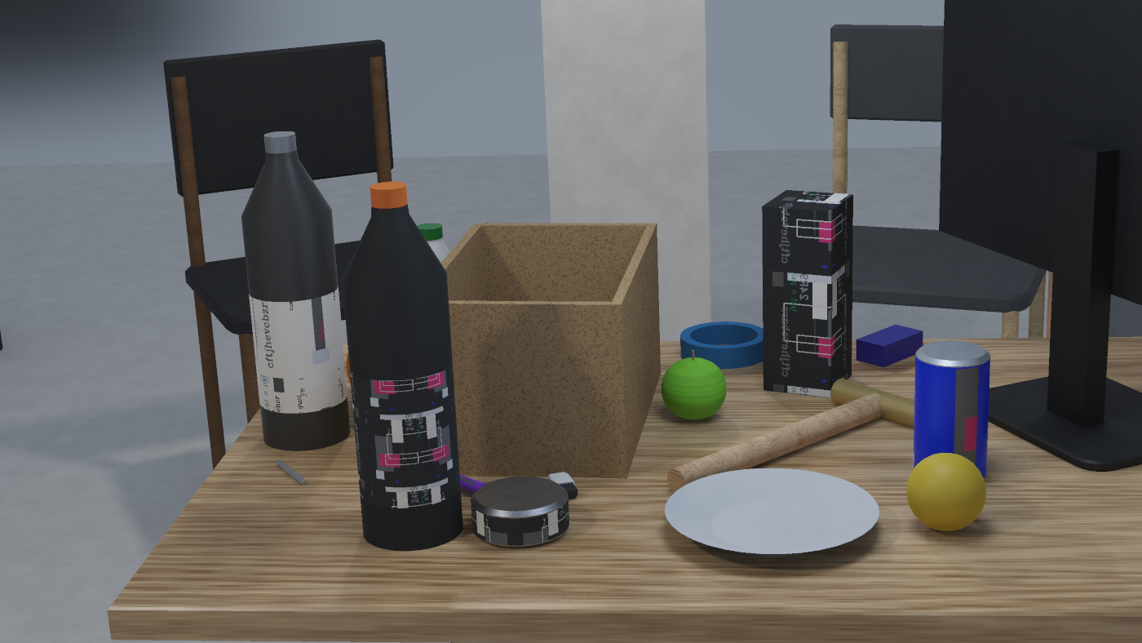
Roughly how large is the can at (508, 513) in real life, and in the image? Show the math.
Physical span ≈ 8.3 cm
Endpoints: (471, 515), (568, 510)
Span in the image = √((568 − 471)² + (515 − 510)²) = 97 px
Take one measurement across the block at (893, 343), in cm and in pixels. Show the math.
Physical span ≈ 8.1 cm
Endpoints: (856, 358), (922, 333)
Span in the image = √((922 − 856)² + (358 − 333)²) = 71 px
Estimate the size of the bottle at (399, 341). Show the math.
Physical span ≈ 31.8 cm
Endpoints: (386, 182), (416, 550)
Span in the image = √((416 − 386)² + (550 − 182)²) = 369 px
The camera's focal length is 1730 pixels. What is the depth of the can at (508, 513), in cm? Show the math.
Distance from the camera = focal length × physical span / span in the image = 1730 × 8.3 / 97 = 148.0 cm
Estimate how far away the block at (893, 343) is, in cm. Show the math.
Distance from the camera = focal length × physical span / span in the image = 1730 × 8.1 / 71 = 197.4 cm
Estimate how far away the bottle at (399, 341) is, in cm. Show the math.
Distance from the camera = focal length × physical span / span in the image = 1730 × 31.8 / 369 = 149.1 cm
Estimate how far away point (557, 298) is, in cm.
188.6
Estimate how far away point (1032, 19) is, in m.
1.69
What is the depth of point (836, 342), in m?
1.81
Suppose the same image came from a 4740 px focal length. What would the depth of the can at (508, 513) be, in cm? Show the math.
Distance from the camera = focal length × physical span / span in the image = 4740 × 8.3 / 97 = 405.6 cm
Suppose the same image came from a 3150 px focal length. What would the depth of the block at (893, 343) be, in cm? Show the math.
Distance from the camera = focal length × physical span / span in the image = 3150 × 8.1 / 71 = 359.4 cm
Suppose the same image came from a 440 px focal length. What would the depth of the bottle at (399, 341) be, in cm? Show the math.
Distance from the camera = focal length × physical span / span in the image = 440 × 31.8 / 369 = 37.9 cm
